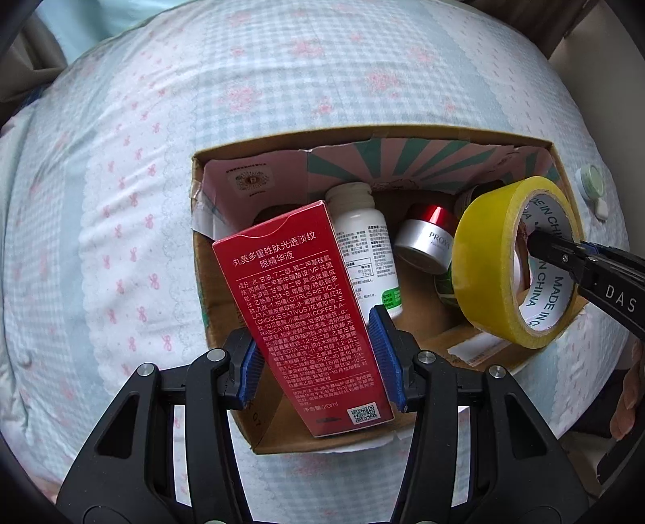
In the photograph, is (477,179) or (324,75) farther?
(324,75)

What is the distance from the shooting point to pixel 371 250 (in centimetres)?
17.1

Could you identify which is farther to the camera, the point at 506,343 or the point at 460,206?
the point at 460,206

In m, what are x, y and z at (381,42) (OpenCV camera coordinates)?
(0.087, -0.299, 0.262)

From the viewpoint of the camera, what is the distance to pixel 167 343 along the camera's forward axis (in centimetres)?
19.1

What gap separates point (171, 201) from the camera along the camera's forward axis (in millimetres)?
212

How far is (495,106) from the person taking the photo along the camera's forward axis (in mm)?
261

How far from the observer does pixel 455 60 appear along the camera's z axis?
0.27 meters

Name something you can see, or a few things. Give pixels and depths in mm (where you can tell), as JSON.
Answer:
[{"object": "white bottle", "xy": [363, 246], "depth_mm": 171}, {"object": "open cardboard box", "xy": [417, 336]}, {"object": "red-and-silver jar", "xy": [427, 238], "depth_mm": 176}, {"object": "red carton", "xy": [298, 315], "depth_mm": 88}]

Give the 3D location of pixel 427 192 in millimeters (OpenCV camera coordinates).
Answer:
(104, -54, 225)

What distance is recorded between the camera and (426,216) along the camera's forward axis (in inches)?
7.10

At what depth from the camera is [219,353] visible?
0.258 ft

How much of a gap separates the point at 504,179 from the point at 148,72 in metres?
0.52

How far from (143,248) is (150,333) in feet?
0.28

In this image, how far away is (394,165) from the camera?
0.17m

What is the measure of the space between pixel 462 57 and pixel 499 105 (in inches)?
4.18

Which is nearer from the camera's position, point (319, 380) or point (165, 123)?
point (319, 380)

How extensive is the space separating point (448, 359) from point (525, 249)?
18.2 cm
